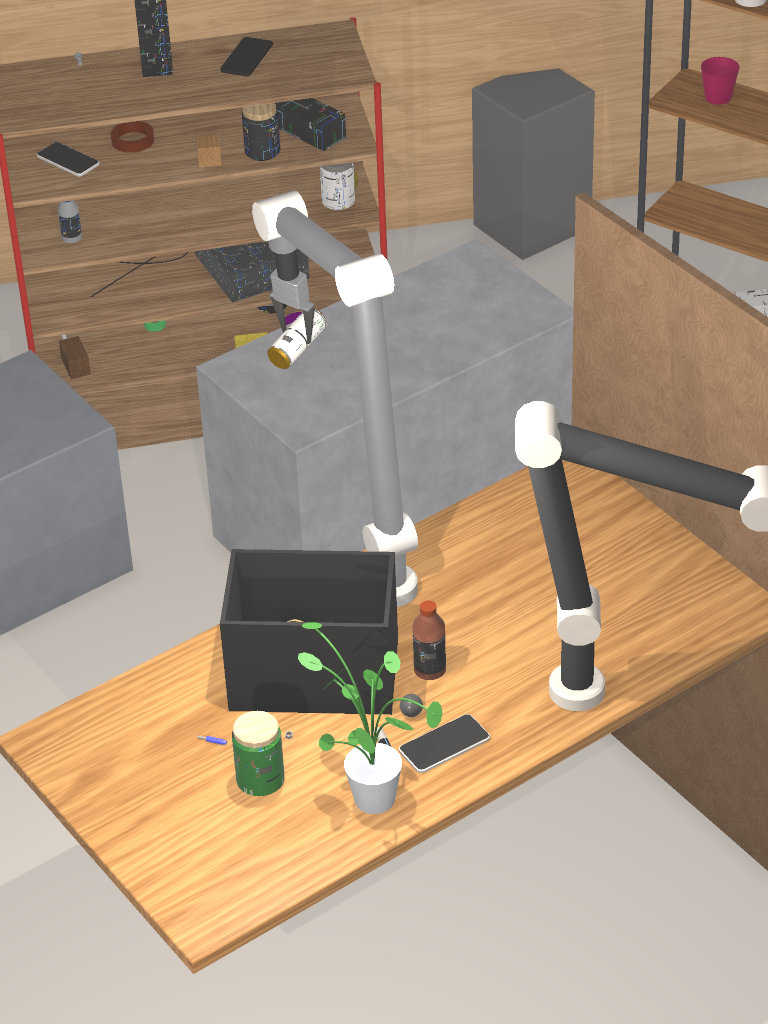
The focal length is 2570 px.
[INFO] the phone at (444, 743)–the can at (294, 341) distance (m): 0.86
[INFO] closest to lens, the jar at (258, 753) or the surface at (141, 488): jar at (258, 753)
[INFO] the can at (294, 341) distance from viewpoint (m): 4.95
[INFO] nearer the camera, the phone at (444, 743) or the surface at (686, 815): phone at (444, 743)
